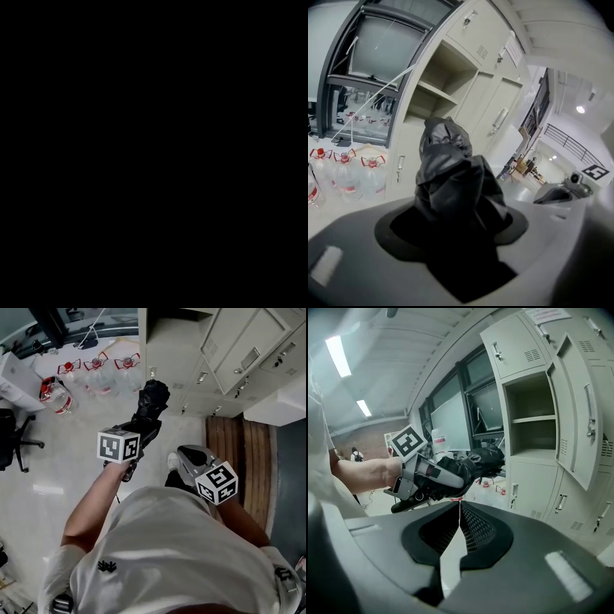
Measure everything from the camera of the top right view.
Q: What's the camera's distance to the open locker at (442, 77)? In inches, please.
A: Around 25.1 inches.
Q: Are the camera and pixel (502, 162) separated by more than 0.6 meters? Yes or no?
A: yes
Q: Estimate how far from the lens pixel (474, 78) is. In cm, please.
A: I'd say 40.8 centimeters.
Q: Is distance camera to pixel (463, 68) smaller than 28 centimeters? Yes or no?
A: no
